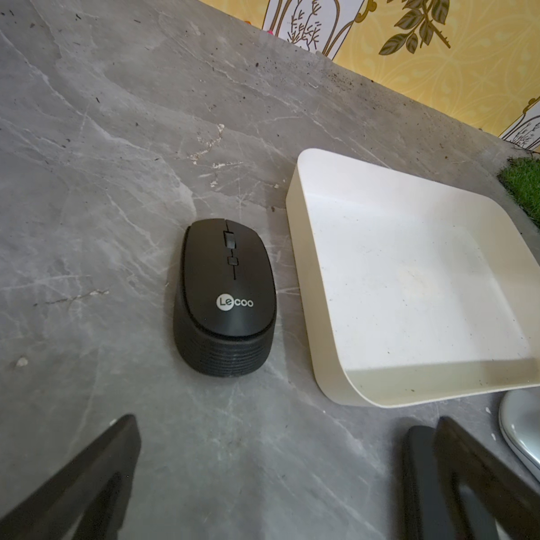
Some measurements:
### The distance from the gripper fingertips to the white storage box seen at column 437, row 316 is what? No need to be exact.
23 cm

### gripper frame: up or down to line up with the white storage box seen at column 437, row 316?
down

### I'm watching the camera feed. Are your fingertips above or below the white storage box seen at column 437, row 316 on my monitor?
below

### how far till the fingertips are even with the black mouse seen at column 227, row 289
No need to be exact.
8 cm

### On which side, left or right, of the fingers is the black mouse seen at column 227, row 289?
left

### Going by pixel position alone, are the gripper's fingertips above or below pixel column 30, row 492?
above

